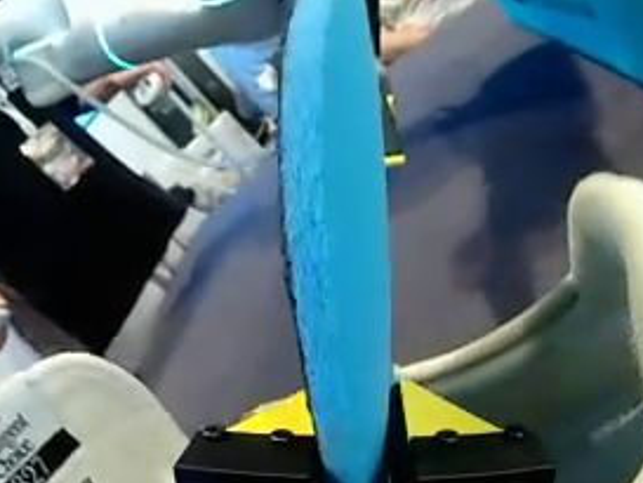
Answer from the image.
In this photo, does the spot at (538,328) lie less than 9cm from the point the shot was taken from? Return a boolean. -> false
How far back from the lens is the spot at (441,187)? Report lengths in cm. -> 38.5
I need to know: is the spot at (526,121) nearer the camera than the spot at (406,323) is? Return a boolean. -> false
the depth at the spot at (293,441)? Report lengths in cm. -> 8.7
How far does the spot at (262,472) lie from the point of view of this shot? Report lengths in cm. -> 7.6
Report the depth value at the spot at (566,163). Report lengths in cm. -> 28.4
what's the real distance the spot at (293,441) to the spot at (441,187)
Report lengths in cm. -> 32.5
